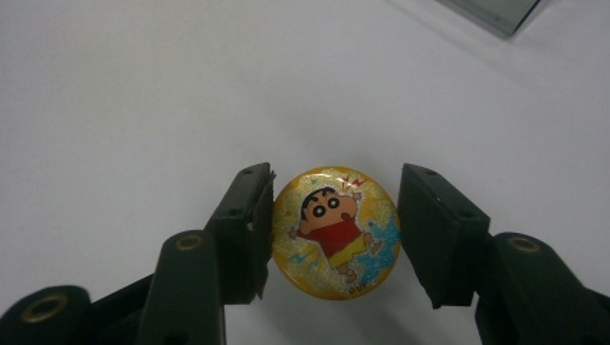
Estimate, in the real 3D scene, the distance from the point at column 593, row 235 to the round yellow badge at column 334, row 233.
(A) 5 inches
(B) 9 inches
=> A
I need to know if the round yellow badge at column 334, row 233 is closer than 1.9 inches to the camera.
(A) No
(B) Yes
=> A
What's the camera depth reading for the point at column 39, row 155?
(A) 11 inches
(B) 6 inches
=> B
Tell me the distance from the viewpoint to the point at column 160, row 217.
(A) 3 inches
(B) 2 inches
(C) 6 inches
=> C
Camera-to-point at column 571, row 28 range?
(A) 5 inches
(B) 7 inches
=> B
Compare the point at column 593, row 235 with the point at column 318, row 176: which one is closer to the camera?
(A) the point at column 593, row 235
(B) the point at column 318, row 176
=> B
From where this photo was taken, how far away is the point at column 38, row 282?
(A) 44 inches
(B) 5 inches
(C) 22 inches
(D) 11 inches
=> B
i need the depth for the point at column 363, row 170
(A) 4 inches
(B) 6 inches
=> B
